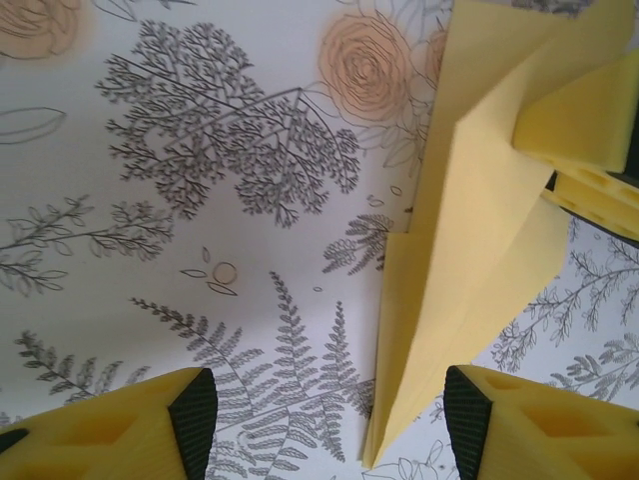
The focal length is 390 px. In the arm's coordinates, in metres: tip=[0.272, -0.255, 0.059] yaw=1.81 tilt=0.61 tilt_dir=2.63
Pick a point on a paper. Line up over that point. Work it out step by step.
Paper: pixel (473, 205)
Going straight down, the gripper lands at: (273, 338)
Gap right in the picture ≈ 0.068 m
Gap up in the picture ≈ 0.046 m
Picture right, in the arm's axes = (cos(yaw), sin(yaw)) = (cos(1.81), sin(1.81)) = (-0.237, 0.972)
Picture up, in the arm's axes = (-sin(yaw), cos(yaw)) = (-0.972, -0.237)
Move = gap right × picture right + gap up × picture up = 0.068 × (-0.237, 0.972) + 0.046 × (-0.972, -0.237) = (-0.061, 0.055) m
New position = tip + move = (0.272, -0.255) + (-0.061, 0.055) = (0.211, -0.200) m
Length of the move = √((-0.061)² + 0.055²) = 0.082 m
Lined up to begin with (within 0.02 m)? 0.082 ≥ 0.02, so no
